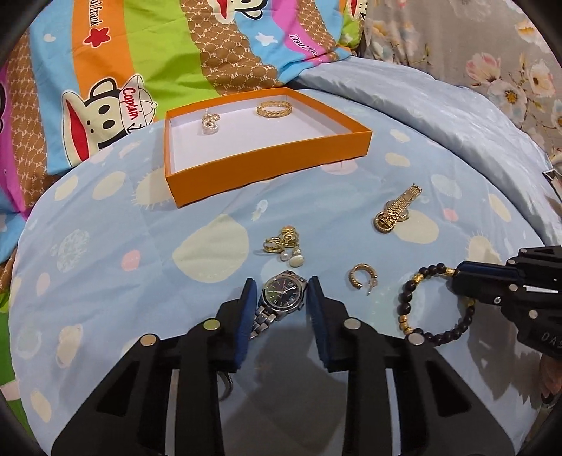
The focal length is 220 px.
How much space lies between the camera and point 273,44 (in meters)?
0.42

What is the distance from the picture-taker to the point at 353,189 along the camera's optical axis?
184 mm

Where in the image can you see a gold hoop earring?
(362,277)

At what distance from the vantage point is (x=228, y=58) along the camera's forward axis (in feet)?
1.23

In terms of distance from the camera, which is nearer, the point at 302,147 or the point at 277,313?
the point at 277,313

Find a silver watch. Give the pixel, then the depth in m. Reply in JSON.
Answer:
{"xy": [283, 293], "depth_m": 0.118}

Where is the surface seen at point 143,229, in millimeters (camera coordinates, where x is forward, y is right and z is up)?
(152, -113, -1)

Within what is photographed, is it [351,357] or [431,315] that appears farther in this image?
[431,315]

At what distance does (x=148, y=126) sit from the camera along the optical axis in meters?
0.29

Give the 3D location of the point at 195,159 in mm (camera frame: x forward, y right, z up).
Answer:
(213, -92, 75)

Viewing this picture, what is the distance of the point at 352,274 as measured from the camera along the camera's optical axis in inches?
5.10

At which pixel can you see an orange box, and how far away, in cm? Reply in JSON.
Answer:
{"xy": [267, 165], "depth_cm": 17.7}

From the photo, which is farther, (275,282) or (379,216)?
(379,216)

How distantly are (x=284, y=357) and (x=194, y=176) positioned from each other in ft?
0.45

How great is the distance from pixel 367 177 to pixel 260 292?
0.15 metres

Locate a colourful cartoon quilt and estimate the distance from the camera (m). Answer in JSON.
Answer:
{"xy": [141, 70], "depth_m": 0.280}

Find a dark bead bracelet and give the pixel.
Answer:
(407, 305)

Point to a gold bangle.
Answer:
[274,108]

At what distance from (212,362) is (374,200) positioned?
0.561 feet

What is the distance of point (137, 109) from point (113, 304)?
0.39 meters

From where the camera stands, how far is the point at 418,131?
29.6cm

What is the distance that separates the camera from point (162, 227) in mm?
154

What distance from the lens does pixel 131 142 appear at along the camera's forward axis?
0.841 feet
